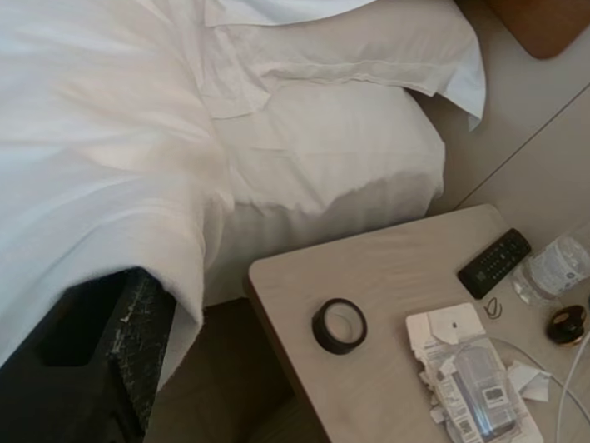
**Question:** Quick one: the black remote seen at column 494, row 262 or the pale wooden nightstand seen at column 368, row 275, which is farther out from the camera?
**Answer:** Between the pale wooden nightstand seen at column 368, row 275 and the black remote seen at column 494, row 262, the one lying at greater depth is the black remote.

**Question:** Am I right that the point at column 255, row 137 is closer to the camera than the point at column 384, row 97, or not?
**Answer:** yes

**Question:** Where along the depth axis is the black tape roll seen at column 339, row 326, counting from the camera?
**Answer:** The photo places the black tape roll seen at column 339, row 326 at a depth of 557 mm.

**Question:** Is the point at column 340, row 133 farther from the camera than the point at column 532, row 56, or is it the other way around?
**Answer:** In this photo, of the point at column 340, row 133 and the point at column 532, row 56, the more distant one is the point at column 532, row 56.

**Question:** I'd like to know the distance between the black tape roll seen at column 339, row 326 and the pale wooden nightstand seen at column 368, row 275.
**Answer:** distance from the black tape roll seen at column 339, row 326 to the pale wooden nightstand seen at column 368, row 275 is roughly 95 mm

